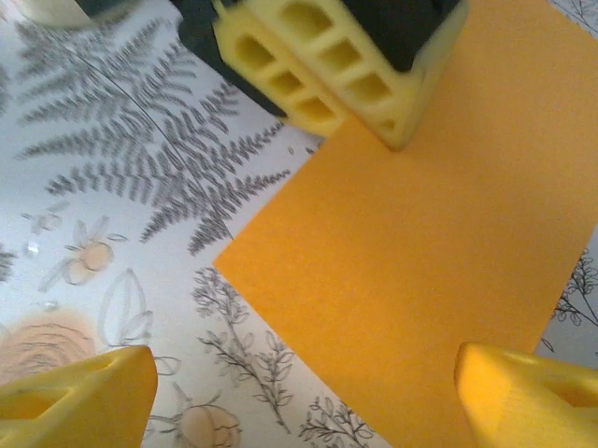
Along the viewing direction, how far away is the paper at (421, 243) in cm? 11.0 cm
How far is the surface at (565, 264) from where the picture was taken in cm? 12.7 cm
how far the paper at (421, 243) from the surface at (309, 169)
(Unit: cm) 4.1 cm
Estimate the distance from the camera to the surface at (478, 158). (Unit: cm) 12.7 cm
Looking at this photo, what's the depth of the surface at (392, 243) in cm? 10.6 cm
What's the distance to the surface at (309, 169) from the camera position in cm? 10.2 cm
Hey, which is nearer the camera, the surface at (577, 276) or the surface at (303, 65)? the surface at (303, 65)
